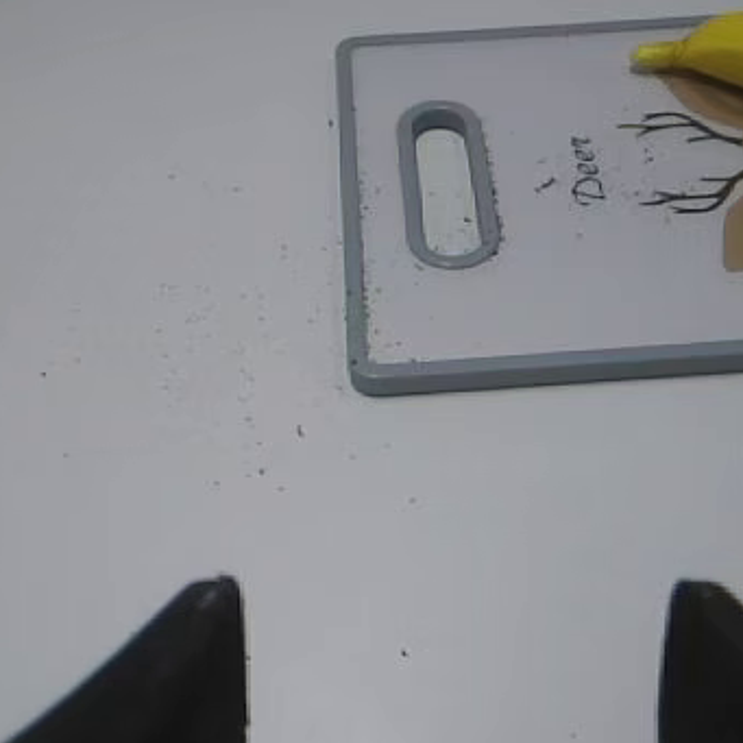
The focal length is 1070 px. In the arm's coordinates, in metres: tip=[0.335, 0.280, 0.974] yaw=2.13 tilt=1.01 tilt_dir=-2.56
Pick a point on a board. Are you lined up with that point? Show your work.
Board: at (604, 301)
Where the gripper would land if it went straight down: below the picture
Gap right in the picture ~ 0.061 m
Gap up in the picture ~ 0.248 m
Picture right, in the arm's axes = (cos(yaw), sin(yaw)) = (cos(2.13), sin(2.13)) = (-0.531, 0.848)
Picture up, in the arm's axes = (-sin(yaw), cos(yaw)) = (-0.848, -0.531)
Move = gap right * picture right + gap up * picture up = 0.061 * (-0.531, 0.848) + 0.248 * (-0.848, -0.531) = (-0.243, -0.080) m
Target = tip + move = (0.335, 0.280) + (-0.243, -0.080) = (0.092, 0.200) m
Length of the move = sqrt((-0.243)**2 + (-0.080)**2) = 0.256 m
Lined up (within 0.02 m)? 0.256 >= 0.02, so no
